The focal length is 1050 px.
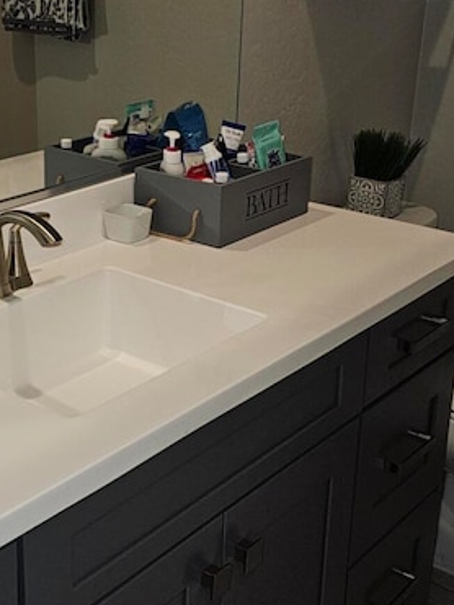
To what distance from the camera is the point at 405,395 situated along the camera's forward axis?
73.6 inches

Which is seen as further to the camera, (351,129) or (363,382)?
(351,129)

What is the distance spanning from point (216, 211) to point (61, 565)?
2.71ft

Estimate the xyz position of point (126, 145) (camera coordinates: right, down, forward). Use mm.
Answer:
(-182, -284, 1889)

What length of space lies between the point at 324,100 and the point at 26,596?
1608 mm

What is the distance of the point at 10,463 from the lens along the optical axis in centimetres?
111

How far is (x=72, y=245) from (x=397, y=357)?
22.8 inches

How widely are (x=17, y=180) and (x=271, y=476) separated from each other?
628 mm

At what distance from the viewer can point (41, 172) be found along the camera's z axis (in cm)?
174

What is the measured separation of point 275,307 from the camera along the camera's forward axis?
1585 millimetres

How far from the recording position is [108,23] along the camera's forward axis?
1.77 metres

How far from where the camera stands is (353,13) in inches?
96.6

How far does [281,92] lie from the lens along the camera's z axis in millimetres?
2264

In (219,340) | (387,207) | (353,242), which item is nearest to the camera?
(219,340)

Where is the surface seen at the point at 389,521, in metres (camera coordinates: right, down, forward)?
(0.29, 0.39, 1.95)

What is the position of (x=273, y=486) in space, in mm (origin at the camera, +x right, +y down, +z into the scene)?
(64, 261, 1514)

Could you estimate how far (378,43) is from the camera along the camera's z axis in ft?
8.52

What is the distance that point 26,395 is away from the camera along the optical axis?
1.55 meters

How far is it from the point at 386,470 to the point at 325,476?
237 millimetres

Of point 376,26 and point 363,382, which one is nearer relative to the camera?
point 363,382

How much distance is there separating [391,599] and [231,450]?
32.3 inches

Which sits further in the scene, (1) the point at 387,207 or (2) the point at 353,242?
(1) the point at 387,207

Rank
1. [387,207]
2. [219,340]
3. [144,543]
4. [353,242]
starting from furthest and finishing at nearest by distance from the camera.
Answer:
1. [387,207]
2. [353,242]
3. [219,340]
4. [144,543]
